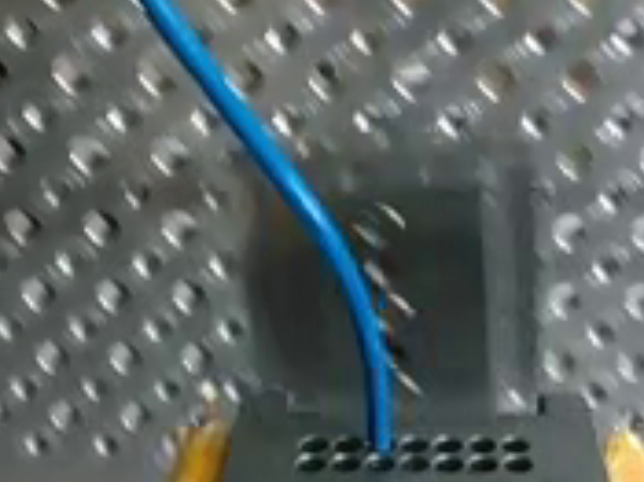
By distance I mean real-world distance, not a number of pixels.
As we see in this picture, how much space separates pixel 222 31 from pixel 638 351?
13.8 cm

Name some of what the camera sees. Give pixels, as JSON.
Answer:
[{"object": "blue cable", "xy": [241, 130]}]

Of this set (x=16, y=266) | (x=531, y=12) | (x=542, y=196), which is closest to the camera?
(x=531, y=12)

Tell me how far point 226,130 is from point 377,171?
1.51 inches

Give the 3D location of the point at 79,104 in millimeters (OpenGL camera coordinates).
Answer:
(-59, 33, -276)

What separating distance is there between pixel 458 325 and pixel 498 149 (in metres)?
0.053

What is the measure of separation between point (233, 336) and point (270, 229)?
3.6 cm

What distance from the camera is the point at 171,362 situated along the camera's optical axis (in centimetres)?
31.1

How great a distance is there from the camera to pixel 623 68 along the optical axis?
0.259 metres

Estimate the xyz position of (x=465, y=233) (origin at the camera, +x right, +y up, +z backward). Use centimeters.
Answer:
(3.7, 0.2, -28.3)

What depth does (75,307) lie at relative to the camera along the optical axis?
30.5cm

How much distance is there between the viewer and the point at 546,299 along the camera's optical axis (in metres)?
0.290

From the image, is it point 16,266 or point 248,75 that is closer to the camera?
point 248,75

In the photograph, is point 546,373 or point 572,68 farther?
point 546,373

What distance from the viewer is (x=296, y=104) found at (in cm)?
27.1

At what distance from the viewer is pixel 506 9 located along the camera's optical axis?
0.836ft

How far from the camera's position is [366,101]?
268mm

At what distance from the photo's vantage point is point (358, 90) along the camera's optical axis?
0.267 meters
